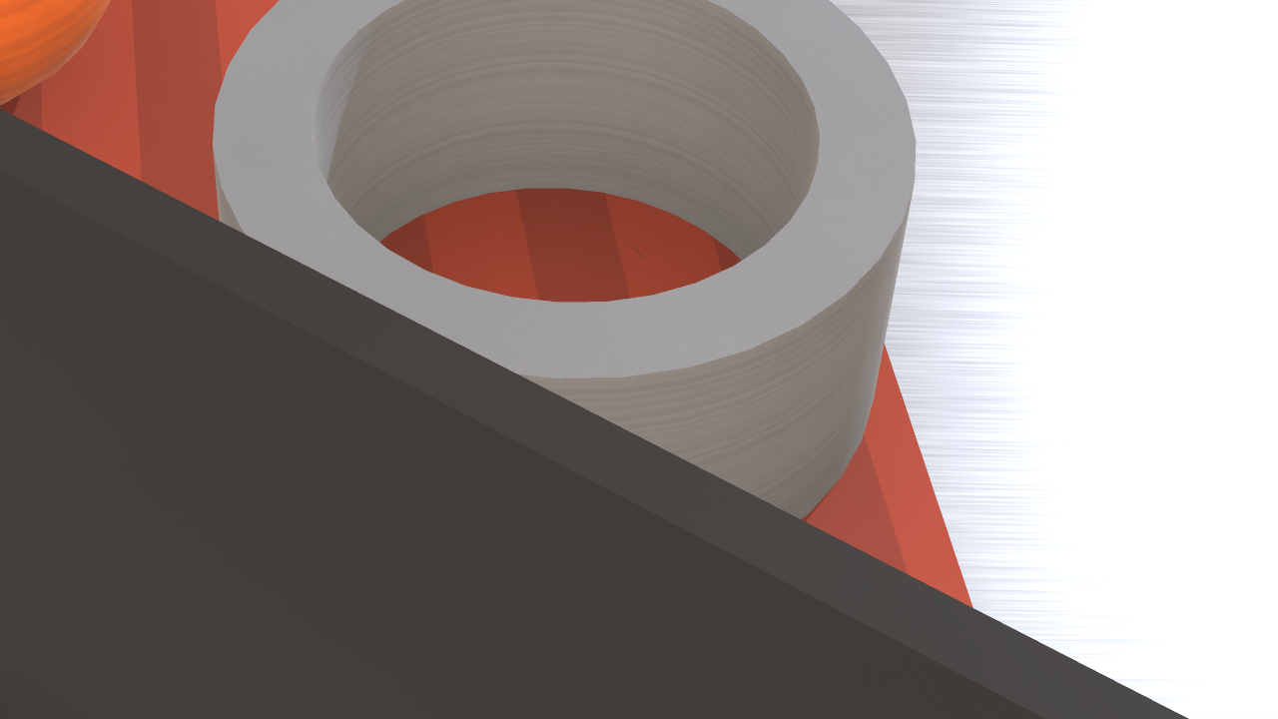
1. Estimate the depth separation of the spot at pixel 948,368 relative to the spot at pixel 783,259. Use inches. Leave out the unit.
2.2
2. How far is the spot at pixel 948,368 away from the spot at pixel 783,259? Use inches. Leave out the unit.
2.6
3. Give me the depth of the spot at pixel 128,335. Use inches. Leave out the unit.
10.0
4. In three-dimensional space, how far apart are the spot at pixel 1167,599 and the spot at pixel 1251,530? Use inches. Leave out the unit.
0.8
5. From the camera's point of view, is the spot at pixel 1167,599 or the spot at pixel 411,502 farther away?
spot at pixel 1167,599
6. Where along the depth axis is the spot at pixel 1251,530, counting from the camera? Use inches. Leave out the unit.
15.2
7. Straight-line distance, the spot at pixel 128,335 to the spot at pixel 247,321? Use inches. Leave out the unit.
0.8
